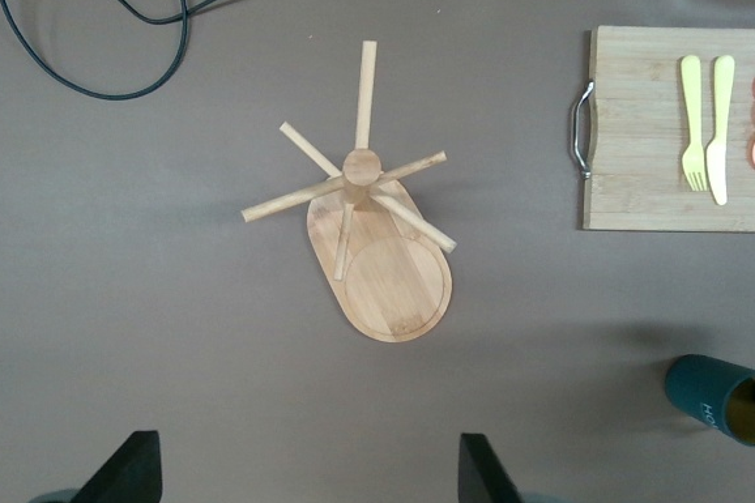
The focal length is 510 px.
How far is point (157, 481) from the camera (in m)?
0.151
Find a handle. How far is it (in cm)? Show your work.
Location: (724, 65)
Opposite edges: (724, 55), (724, 143)
Size in pixels = 143 − 55 = 88 px
Real size ≈ 10.1 cm
Depth = focal length × real size ÷ size in pixels = 510 × 10.1 ÷ 88 = 58.5 cm
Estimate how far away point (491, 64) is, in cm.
60.6
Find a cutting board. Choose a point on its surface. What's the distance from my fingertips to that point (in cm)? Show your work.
Where the fingertips would meet: pixel (309, 462), depth ≈ 16.4 cm
Cutting board: pixel (638, 190), depth ≈ 60.3 cm
Forward = object depth − fingertip depth = 60.3 − 16.4 = 43.9 cm
Right of the fingertips ≈ 36.7 cm
Down from the fingertips ≈ -15.9 cm
Total distance = √(forward² + right² + down²) = √(43.9² + 36.7² + (-15.9)²) = 59.4 cm
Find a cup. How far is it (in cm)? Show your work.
Location: (709, 388)
Opposite edges: (705, 424), (726, 362)
Size in pixels = √((726 − 705)² + (424 − 362)²) = 65 px
Real size ≈ 7.5 cm
Depth = focal length × real size ÷ size in pixels = 510 × 7.5 ÷ 65 = 58.8 cm
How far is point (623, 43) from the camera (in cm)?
59.2
